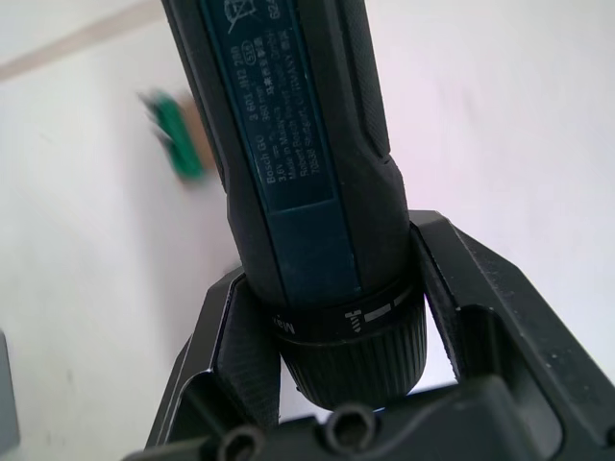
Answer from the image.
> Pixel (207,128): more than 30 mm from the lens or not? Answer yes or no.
Yes.
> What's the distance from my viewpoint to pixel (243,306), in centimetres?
7.5 cm.
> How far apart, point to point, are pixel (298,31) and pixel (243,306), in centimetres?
5.0 cm.
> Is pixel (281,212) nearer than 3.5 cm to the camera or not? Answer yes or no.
No.
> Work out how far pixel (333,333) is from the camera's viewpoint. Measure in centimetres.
7.2 cm.
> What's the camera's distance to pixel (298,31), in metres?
0.056 m.
